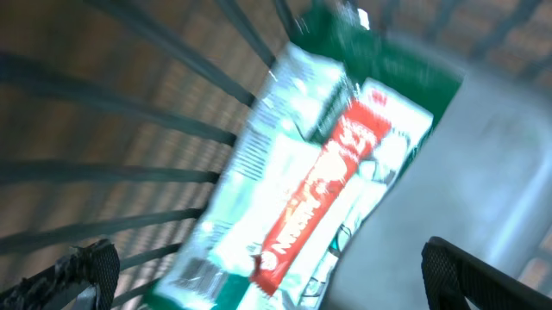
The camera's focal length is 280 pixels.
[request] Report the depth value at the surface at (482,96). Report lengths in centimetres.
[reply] ~21.4 cm.
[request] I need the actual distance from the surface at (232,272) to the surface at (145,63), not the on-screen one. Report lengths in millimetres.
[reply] ~174 mm.
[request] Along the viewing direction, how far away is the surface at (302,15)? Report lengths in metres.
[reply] ~0.221 m.
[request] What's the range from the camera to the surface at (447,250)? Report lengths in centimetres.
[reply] ~8.3 cm.
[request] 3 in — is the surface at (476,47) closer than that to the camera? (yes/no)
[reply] No.
